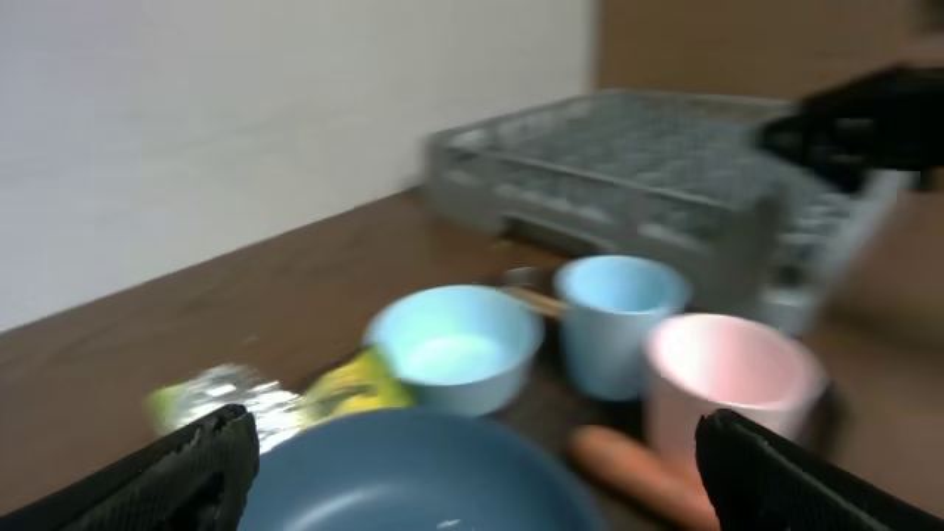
the light-blue bowl at pixel (457, 337) left-right relation to gripper:
Left.
the light-blue bowl at pixel (457, 337) offset from the jaw tips along pointing direction:
26.0 cm.
